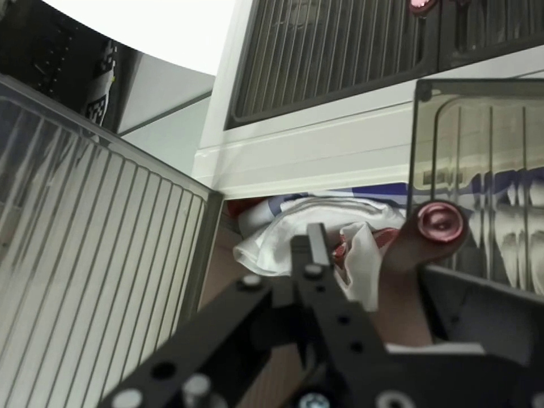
<question>please estimate depth for the point at (508, 370)</question>
<answer>Depth: 8.8 cm.</answer>
<question>How far does the camera sit from the point at (503, 58)?</question>
<answer>Close to 23.1 cm.</answer>
<question>how much further is the point at (318, 64) than the point at (264, 344) from the cam</question>
<answer>About 23.4 cm.</answer>
<question>Depth check: which is nearer the camera, the point at (239, 384) or the point at (122, 149)?</question>
<answer>Looks like the point at (239, 384).</answer>
<question>Tell me the distance from the viewpoint to the point at (25, 69).</question>
<answer>Around 159.7 cm.</answer>
<question>Distance, the point at (318, 64) to the point at (239, 384)?</question>
<answer>Estimated: 27.7 cm.</answer>
<question>How far would I have to move to get from the point at (503, 58) to the point at (264, 344) in a straight line?</question>
<answer>About 21.9 cm.</answer>
